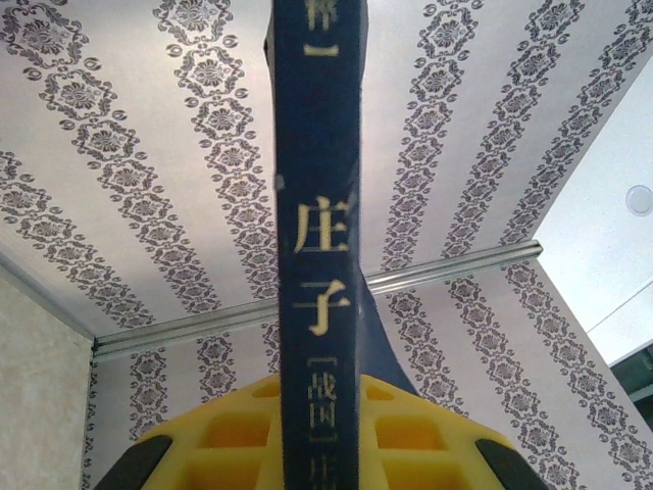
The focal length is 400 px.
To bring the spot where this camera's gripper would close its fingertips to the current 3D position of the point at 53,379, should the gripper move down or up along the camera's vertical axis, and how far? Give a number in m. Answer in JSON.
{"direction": "down", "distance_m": 0.162}

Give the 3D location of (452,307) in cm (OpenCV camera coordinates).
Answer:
(27.6, 12.3, 83.4)

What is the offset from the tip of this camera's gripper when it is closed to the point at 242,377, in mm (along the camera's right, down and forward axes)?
(-151, 215, 682)

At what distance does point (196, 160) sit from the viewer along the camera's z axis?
0.510m

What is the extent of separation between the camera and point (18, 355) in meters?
0.532

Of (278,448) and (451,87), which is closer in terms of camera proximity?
(278,448)

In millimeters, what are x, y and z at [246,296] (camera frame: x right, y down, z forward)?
(-147, 97, 809)

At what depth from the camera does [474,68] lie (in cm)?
49.9

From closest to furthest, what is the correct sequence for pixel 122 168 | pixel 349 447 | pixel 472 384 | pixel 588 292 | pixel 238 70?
pixel 349 447 < pixel 238 70 < pixel 122 168 < pixel 472 384 < pixel 588 292

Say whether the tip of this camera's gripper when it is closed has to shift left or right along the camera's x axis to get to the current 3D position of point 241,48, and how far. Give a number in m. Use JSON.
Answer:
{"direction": "left", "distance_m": 0.081}

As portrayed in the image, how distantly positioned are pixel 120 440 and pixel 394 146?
2.268 feet

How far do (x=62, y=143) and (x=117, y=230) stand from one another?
15.9 centimetres

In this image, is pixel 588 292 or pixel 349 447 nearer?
pixel 349 447

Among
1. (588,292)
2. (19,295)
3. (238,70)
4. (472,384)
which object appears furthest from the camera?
(588,292)

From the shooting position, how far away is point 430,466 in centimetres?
5.8

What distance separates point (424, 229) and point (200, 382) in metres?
0.523

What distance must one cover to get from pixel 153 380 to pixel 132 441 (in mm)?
111

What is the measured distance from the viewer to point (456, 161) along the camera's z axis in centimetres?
63.2

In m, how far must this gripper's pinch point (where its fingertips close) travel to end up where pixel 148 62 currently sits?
0.412

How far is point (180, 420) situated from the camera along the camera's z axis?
70 millimetres

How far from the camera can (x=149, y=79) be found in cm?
41.1

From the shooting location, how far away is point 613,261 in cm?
188.1

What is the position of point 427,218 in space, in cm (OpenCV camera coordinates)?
(19.8, -5.4, 74.1)

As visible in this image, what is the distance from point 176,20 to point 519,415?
2.581 feet

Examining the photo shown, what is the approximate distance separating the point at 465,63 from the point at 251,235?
39.4cm

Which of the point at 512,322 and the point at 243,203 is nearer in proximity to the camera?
the point at 243,203

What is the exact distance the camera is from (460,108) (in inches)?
21.50
